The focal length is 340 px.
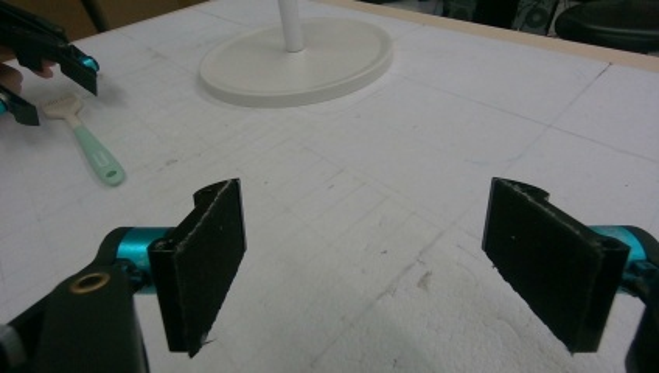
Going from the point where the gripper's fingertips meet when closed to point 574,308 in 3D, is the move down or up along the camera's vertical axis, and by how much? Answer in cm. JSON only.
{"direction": "down", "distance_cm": 1.9}

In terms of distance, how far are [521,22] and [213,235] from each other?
175.7cm

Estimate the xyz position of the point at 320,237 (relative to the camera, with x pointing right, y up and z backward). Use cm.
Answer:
(-0.4, -2.8, -18.7)

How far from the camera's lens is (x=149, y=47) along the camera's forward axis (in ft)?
1.504

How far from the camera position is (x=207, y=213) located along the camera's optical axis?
0.081m

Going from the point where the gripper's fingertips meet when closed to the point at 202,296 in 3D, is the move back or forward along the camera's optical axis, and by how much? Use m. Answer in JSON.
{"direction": "back", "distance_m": 0.038}

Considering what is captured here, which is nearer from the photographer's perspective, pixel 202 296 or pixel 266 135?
pixel 202 296

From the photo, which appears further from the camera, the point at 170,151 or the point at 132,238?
the point at 170,151

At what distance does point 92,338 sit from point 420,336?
0.417 feet

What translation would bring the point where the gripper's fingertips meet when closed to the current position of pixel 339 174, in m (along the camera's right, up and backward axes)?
(-0.002, 0.014, -0.112)

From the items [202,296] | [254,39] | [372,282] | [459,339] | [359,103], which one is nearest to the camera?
[202,296]

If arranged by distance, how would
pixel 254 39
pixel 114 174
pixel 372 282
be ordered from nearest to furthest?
pixel 372 282, pixel 114 174, pixel 254 39

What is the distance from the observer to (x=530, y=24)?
56.20 inches

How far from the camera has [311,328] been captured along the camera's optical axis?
150 mm

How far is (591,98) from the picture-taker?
10.24 inches

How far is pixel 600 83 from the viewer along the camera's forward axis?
0.275 m

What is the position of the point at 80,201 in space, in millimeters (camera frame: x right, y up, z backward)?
(-171, -11, -231)

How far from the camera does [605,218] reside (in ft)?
0.582

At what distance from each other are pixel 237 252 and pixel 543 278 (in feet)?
0.257

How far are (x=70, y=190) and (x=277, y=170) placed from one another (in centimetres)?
15.1

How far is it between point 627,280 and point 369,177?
15.8cm

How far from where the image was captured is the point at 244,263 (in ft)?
0.588

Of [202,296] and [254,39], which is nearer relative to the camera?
[202,296]

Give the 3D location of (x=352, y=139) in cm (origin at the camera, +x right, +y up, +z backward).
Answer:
(1.7, 3.5, -25.2)

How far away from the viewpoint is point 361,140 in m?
0.250

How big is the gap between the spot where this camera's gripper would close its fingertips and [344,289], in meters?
0.066

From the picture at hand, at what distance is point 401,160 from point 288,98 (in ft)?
0.400
